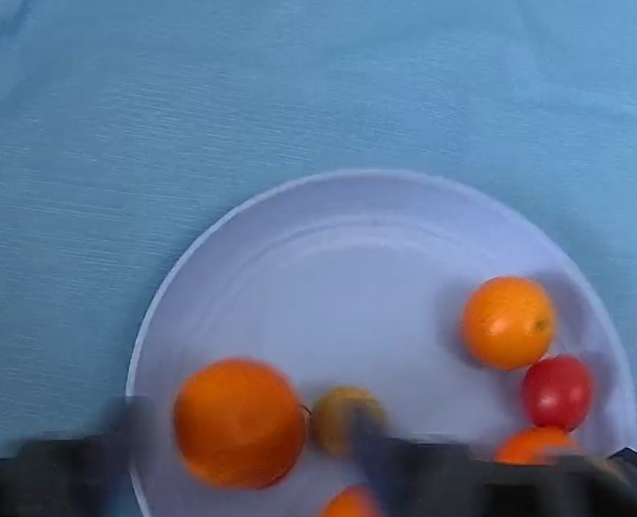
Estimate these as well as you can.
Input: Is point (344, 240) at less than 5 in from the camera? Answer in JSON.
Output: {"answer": false}
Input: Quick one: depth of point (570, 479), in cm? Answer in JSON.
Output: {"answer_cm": 8.5}
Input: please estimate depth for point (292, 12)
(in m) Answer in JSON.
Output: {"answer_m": 0.316}
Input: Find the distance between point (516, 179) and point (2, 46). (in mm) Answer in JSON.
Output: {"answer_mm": 277}
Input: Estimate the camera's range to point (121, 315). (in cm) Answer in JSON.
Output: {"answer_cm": 22.2}
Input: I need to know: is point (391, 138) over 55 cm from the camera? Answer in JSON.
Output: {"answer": false}
